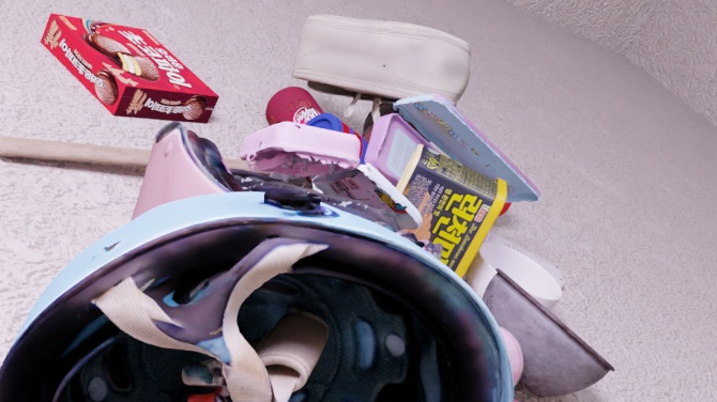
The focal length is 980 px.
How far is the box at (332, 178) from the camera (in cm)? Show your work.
Edges: (241, 142), (421, 215)
True size: about 17.4 cm
Size in the image = sqrt((421 - 241)^2 + (215 - 142)^2) = 194 px
Distance from the camera = focal length * true size / size in the image = 980 * 17.4 / 194 = 87.9 cm
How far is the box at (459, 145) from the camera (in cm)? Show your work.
Edges: (365, 161), (537, 189)
True size: about 19.6 cm
Size in the image = sqrt((537 - 365)^2 + (189 - 161)^2) = 174 px
Distance from the camera = focal length * true size / size in the image = 980 * 19.6 / 174 = 110.4 cm
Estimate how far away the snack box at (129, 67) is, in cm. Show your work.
Edges: (49, 15), (209, 119)
True size: about 21.3 cm
Size in the image = sqrt((209 - 49)^2 + (119 - 15)^2) = 191 px
Distance from the camera = focal length * true size / size in the image = 980 * 21.3 / 191 = 109.3 cm
